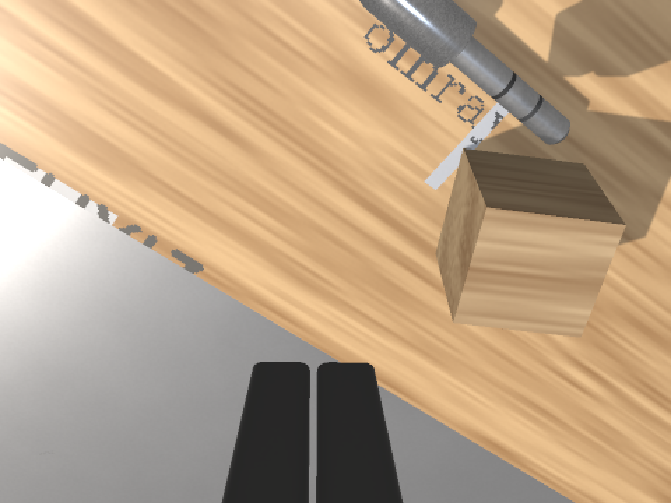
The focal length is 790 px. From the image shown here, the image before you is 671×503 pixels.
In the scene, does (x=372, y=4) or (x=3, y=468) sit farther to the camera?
(x=3, y=468)

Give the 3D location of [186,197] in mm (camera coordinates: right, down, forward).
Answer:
(-33, -12, 174)

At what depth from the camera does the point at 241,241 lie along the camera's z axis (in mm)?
180

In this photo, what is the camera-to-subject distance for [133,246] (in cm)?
18.1

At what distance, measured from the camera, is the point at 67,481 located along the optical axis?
0.221m

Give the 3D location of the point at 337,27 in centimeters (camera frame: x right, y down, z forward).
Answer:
(0.0, -4.4, 15.5)

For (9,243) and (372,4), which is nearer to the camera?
(372,4)

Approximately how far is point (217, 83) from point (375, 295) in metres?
0.063

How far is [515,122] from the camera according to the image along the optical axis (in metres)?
0.167

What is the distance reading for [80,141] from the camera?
6.56 inches

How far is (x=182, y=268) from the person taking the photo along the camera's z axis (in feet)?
0.606

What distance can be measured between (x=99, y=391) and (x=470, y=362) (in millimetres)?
96

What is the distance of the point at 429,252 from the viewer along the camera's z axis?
7.21 inches

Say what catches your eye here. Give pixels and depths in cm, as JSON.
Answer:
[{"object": "plug", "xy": [456, 45], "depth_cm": 14.7}, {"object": "block", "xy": [526, 243], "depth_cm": 15.1}]

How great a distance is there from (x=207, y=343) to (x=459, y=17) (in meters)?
0.099

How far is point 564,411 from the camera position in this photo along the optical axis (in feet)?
0.690

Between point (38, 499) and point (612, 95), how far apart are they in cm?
18.6
